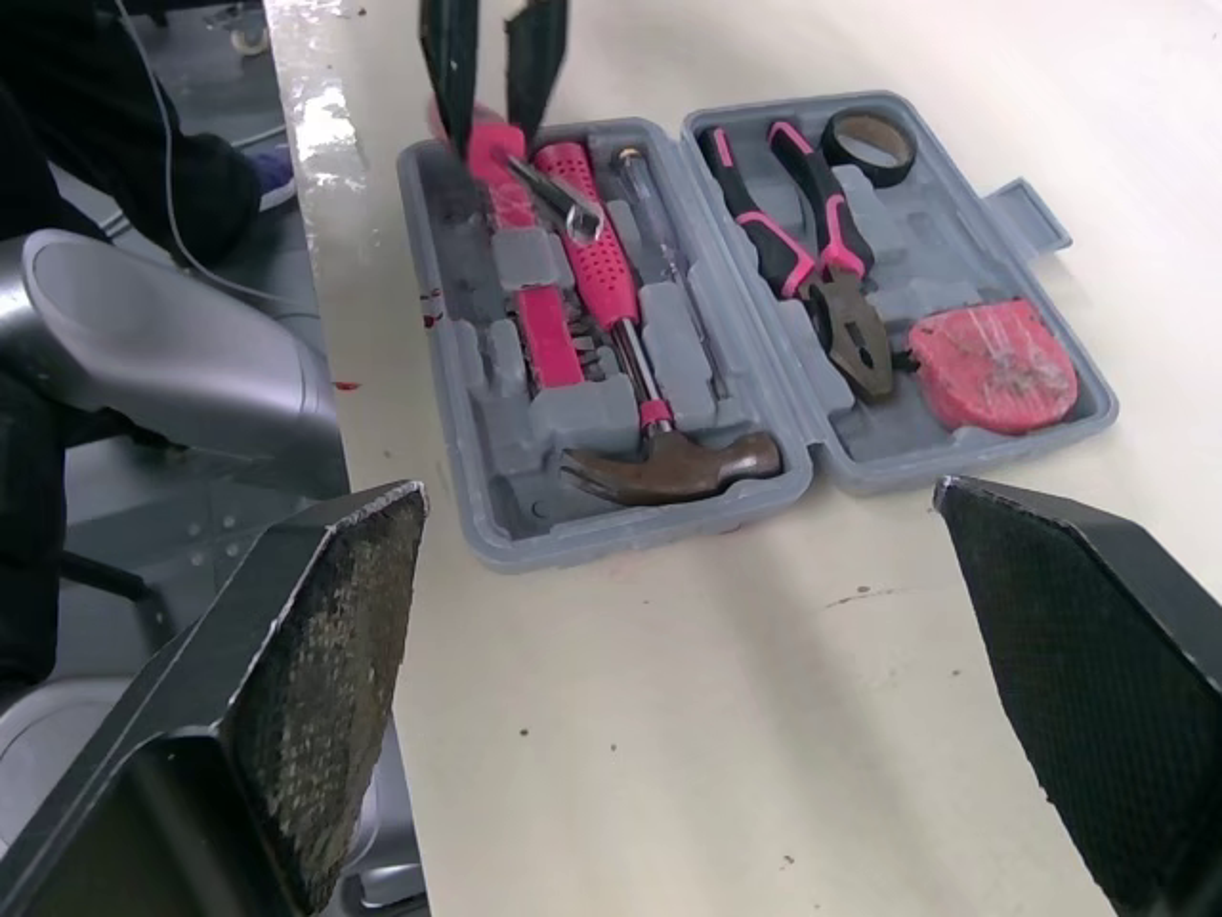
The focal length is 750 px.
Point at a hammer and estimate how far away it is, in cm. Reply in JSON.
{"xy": [680, 469], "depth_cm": 25.2}
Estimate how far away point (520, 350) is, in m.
0.28
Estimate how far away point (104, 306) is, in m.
0.37
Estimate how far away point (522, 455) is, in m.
0.26
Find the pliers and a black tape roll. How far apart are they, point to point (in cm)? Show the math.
Pliers: pixel (825, 277), depth: about 29.6 cm
Black tape roll: pixel (863, 125), depth: about 33.9 cm
Offset across the image: about 8.6 cm
Depth offset = 33.9 - 29.6 = 4.3 cm
Total distance = sqrt(offset across the image^2 + depth offset^2) = sqrt(8.6^2 + 4.3^2) = 9.6 cm
